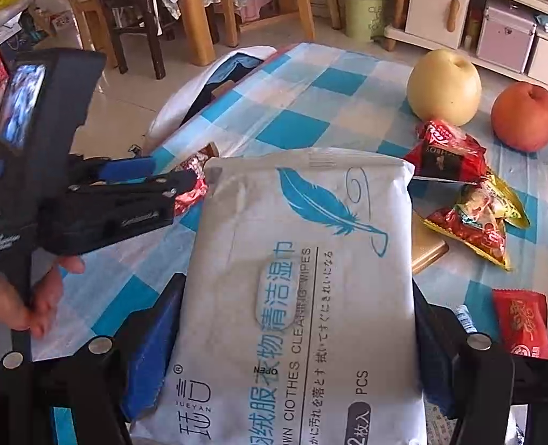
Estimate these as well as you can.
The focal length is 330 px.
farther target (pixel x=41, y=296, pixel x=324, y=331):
pixel x=41, y=296
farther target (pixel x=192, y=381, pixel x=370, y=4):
pixel x=370, y=4
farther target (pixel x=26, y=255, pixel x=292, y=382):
pixel x=26, y=255
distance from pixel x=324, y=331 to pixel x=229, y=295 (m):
0.031
